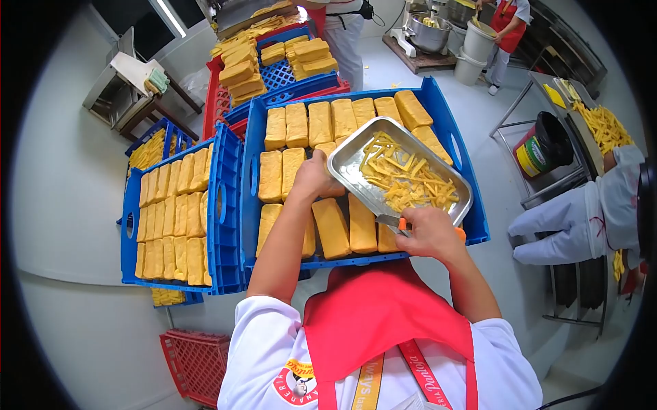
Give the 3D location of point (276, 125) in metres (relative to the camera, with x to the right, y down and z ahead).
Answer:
(-0.164, -0.244, 0.551)

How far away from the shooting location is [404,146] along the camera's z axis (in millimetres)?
476

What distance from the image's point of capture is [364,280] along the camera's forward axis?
42.1 centimetres

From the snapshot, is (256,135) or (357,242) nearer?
(357,242)

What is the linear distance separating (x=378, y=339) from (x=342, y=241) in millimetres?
260

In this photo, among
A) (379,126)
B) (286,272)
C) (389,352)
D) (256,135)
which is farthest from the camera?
(256,135)

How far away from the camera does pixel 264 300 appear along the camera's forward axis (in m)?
0.278

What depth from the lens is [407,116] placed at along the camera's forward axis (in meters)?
0.532

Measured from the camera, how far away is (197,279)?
47.0 cm

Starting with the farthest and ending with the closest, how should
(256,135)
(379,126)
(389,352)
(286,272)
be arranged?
(256,135)
(379,126)
(286,272)
(389,352)

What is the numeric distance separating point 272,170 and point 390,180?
29.7cm

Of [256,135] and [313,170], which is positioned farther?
[256,135]

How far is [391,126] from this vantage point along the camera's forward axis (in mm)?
470

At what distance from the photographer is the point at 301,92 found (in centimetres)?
74.1

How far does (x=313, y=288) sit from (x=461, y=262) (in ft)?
3.697

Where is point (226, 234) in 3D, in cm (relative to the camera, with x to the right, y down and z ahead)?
(-28.8, 6.2, 51.0)

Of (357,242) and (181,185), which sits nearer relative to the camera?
(357,242)

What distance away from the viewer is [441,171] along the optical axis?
453mm

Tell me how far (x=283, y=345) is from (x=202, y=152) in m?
0.619

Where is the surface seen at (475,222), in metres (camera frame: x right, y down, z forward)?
(0.322, 0.026, 0.396)

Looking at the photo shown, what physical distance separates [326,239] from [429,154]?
311 millimetres

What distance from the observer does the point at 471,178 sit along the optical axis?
0.400 metres

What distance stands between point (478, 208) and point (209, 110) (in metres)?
1.184
